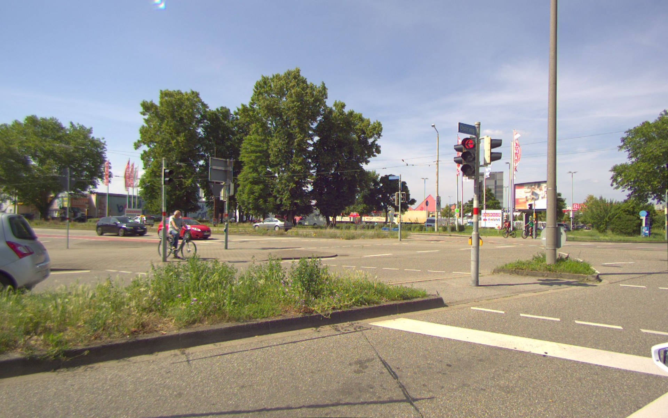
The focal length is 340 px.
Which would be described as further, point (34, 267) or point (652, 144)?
point (652, 144)

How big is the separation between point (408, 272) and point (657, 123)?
41.4m

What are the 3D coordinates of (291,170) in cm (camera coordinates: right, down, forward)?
(-596, -519, 4560)

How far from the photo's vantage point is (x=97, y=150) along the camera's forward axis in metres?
77.6

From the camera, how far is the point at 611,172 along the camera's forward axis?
130 feet

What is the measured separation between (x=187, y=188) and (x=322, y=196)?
33592 millimetres

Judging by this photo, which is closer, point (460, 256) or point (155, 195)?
point (460, 256)

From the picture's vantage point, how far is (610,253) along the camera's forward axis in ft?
46.0

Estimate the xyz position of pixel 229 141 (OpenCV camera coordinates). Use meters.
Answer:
(-19.03, -11.96, 61.07)

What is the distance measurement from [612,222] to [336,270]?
183ft

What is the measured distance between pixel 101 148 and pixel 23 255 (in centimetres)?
8778

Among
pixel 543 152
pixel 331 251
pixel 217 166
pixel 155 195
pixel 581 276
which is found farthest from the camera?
pixel 155 195

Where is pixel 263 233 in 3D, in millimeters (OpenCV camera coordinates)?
(-5702, 1668, 26762)

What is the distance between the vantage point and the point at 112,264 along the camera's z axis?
10734 millimetres

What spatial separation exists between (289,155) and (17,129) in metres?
60.1

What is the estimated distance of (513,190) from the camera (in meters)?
36.5

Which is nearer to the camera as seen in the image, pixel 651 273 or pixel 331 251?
pixel 651 273

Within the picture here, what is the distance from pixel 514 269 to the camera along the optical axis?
893cm

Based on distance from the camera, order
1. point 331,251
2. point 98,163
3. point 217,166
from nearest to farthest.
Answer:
point 331,251 → point 217,166 → point 98,163

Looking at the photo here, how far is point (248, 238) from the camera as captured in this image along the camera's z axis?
22.2 meters

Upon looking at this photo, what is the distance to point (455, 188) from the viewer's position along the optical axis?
43764mm

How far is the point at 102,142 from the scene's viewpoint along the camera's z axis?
7728 cm

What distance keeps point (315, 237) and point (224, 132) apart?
4321 cm
